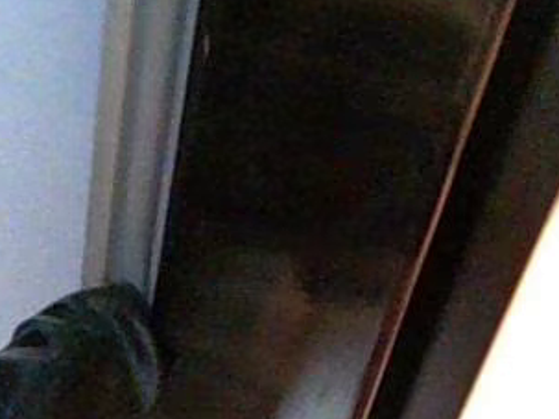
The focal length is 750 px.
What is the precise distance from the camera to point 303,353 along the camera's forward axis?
0.105 metres

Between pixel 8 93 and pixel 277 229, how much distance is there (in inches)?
1.48

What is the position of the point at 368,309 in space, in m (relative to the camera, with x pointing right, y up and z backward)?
(0.012, -0.014, -0.099)

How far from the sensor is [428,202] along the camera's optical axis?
3.61 inches

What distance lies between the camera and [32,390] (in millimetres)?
68

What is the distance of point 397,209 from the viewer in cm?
9.1

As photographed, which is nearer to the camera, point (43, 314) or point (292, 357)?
point (43, 314)

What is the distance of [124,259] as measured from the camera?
9.9cm

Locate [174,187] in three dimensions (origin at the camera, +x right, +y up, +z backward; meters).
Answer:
(-0.014, 0.003, -0.101)

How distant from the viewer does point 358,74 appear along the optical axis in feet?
0.276

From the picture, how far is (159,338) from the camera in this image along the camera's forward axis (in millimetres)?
104

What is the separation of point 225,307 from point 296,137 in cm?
2.8

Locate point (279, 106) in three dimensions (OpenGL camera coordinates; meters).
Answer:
(0.000, 0.012, -0.087)

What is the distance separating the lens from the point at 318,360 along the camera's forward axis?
0.106m

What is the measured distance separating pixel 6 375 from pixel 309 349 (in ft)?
0.152

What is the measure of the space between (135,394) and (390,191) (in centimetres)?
4.0

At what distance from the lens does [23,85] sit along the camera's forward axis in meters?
0.096

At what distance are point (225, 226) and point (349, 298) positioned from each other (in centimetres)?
1.9
